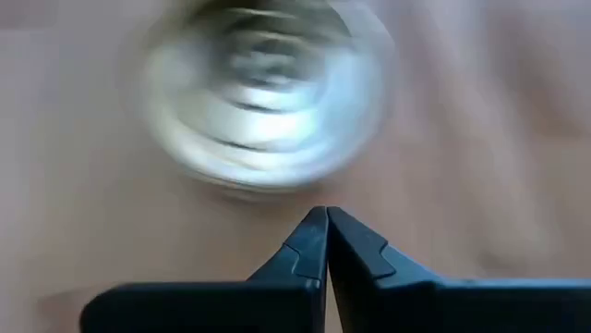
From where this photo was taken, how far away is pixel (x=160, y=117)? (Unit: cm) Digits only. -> 13.5
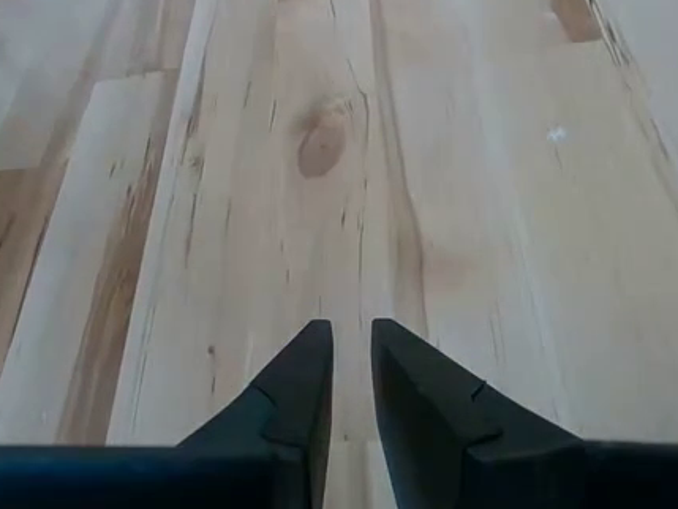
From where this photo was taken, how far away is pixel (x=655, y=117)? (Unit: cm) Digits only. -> 18.0
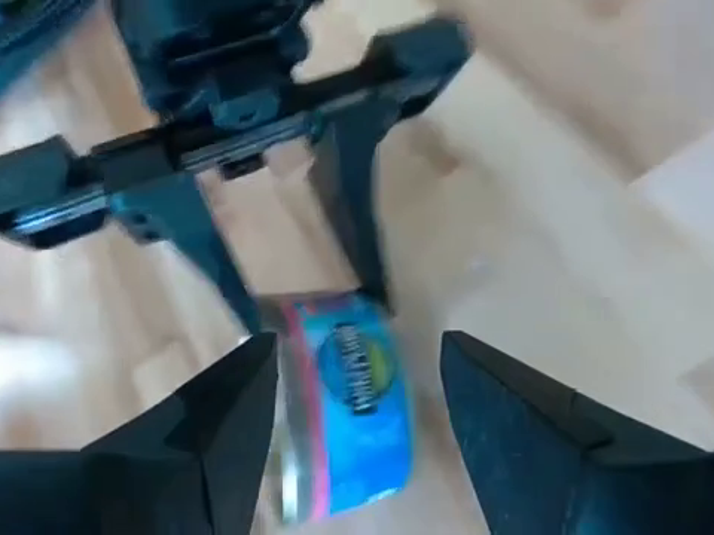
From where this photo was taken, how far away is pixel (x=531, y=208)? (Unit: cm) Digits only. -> 22.2
